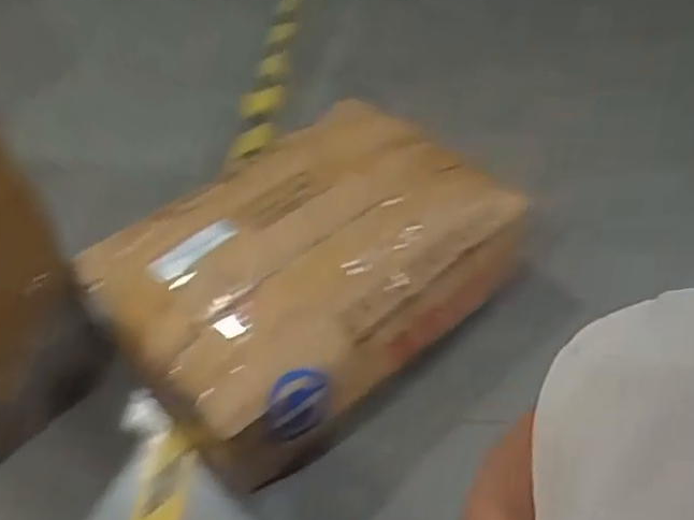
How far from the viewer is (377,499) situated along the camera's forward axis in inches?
49.87

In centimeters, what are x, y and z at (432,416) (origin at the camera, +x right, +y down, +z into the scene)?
(16.4, 29.9, 133.5)

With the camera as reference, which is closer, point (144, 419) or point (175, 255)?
point (175, 255)

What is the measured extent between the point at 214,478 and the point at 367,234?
0.467 m

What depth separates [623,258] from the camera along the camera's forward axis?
4.721ft

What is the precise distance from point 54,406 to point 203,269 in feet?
1.505

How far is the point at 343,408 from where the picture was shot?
111.0 centimetres

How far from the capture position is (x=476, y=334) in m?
1.386

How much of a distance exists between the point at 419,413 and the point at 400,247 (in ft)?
1.168

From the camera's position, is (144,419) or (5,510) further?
(144,419)

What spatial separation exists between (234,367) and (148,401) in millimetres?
305

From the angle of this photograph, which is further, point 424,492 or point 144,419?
point 144,419

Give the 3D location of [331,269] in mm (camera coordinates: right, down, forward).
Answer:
(-24, 14, 1082)

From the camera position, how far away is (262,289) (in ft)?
3.432

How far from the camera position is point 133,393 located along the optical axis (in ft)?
4.097

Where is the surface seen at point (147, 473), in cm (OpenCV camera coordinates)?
(-35.9, 38.5, 125.3)

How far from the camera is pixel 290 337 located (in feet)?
3.498

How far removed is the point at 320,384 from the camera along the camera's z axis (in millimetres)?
1002

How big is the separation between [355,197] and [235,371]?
37.1cm

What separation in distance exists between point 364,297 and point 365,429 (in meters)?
0.289

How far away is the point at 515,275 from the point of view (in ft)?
4.304
